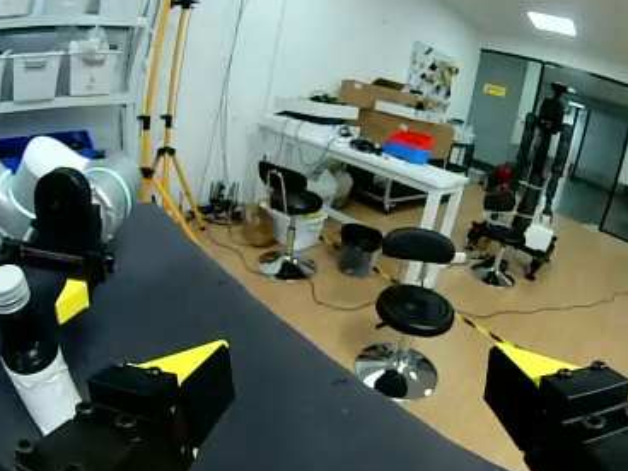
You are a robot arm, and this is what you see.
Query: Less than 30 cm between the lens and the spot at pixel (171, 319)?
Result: No
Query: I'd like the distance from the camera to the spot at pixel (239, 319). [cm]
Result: About 52.6 cm
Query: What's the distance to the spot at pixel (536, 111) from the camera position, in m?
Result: About 3.809 m
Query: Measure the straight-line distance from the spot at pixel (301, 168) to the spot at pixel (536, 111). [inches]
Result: About 129.0 in
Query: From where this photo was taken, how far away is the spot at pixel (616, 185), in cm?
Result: About 318.3 cm
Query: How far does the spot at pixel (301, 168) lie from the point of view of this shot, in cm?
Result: About 286.5 cm
